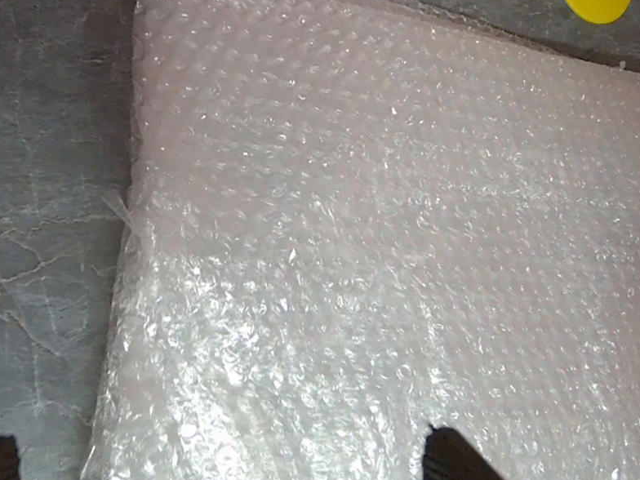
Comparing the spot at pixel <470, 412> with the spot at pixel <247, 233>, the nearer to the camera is the spot at pixel <247, 233>.
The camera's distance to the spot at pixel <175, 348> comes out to twenty-three centimetres.
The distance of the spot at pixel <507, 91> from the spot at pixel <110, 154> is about twenty-one centimetres.
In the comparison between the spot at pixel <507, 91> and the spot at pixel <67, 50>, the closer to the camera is the spot at pixel <67, 50>.
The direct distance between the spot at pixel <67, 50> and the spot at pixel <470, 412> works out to twenty-five centimetres.
